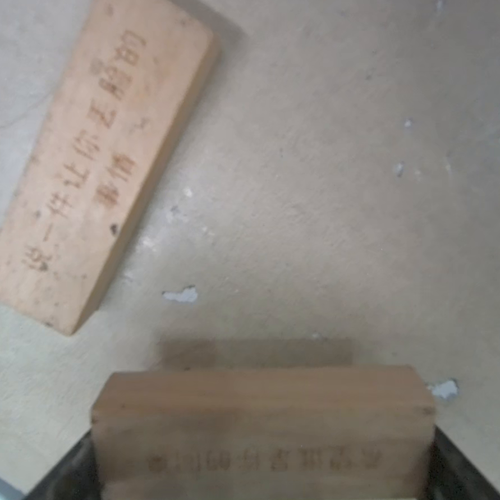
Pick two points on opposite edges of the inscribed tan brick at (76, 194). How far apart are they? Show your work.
True span ≈ 7.5 cm
Edges: (21, 312), (169, 0)
Span in pixels = √((169 - 21)² + (312 - 0)²) = 345 px
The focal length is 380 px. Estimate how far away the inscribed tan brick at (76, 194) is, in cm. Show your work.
Depth = focal length × true span / span in pixels = 380 × 7.5 / 345 = 8.3 cm
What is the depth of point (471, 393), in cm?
11.3
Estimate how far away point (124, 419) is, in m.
0.080
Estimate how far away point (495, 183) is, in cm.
10.0
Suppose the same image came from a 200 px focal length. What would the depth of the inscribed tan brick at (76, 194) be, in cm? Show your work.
Depth = focal length × true span / span in pixels = 200 × 7.5 / 345 = 4.3 cm
